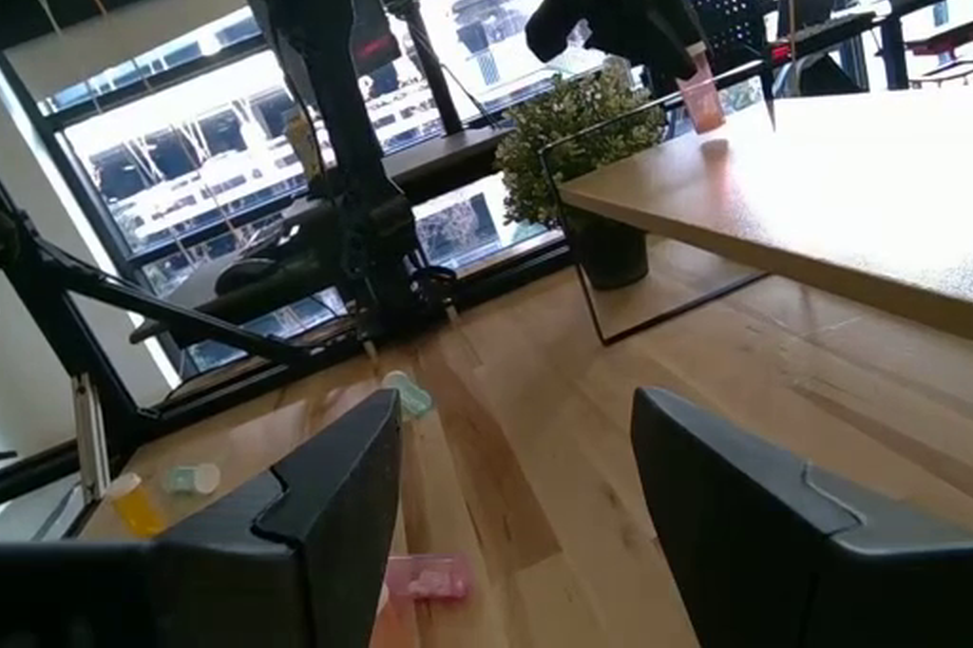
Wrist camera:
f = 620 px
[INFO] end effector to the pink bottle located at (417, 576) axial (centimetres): 18
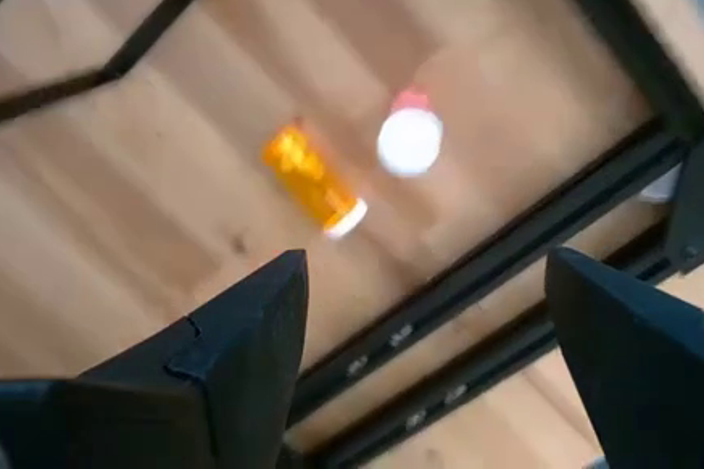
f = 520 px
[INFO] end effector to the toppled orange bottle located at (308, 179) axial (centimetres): 17
